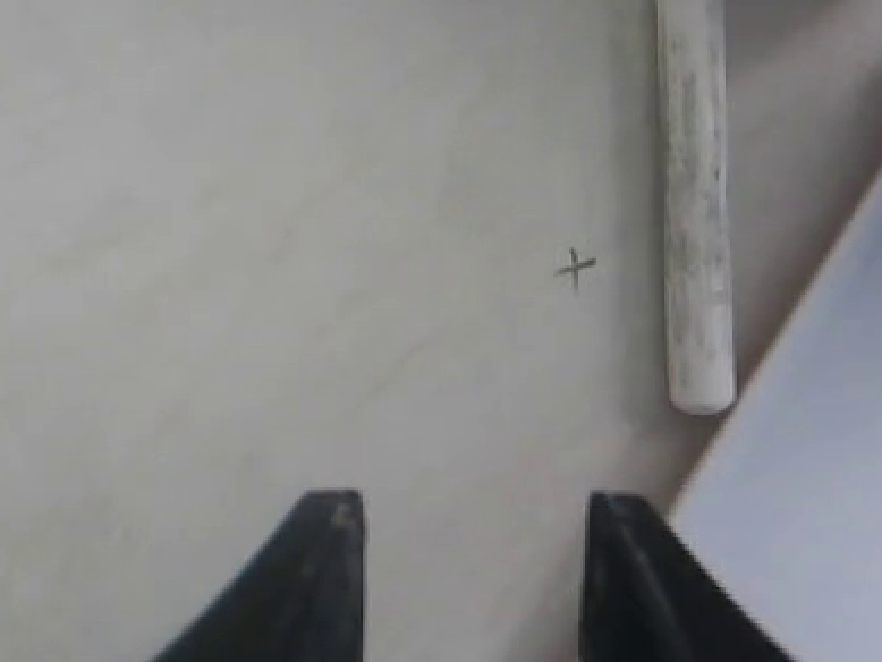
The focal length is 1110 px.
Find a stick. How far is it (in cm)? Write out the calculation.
Pixel: (690, 370)
Edge pixels: (663, 98), (722, 97)
Apparent size = sqrt((722 - 663)**2 + (98 - 97)**2) = 59 px
Real size ~ 1.3 cm
Distance = focal length * real size / apparent size = 1110 * 1.3 / 59 = 24.5 cm
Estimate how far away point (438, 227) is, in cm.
23.0
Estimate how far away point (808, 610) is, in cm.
26.5
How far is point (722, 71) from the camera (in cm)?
24.8
